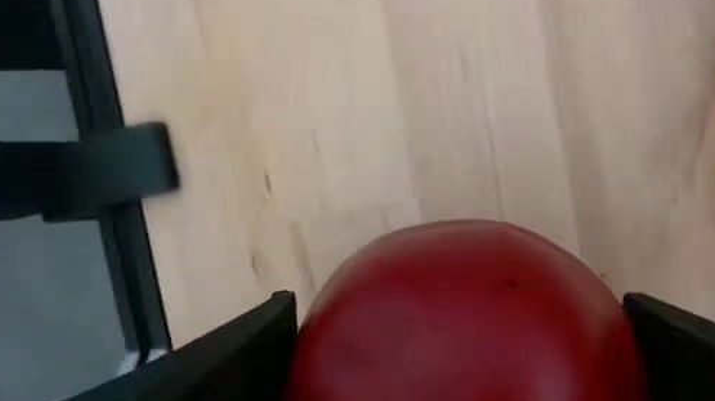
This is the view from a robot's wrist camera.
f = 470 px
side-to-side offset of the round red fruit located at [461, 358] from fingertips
0.004 meters to the left

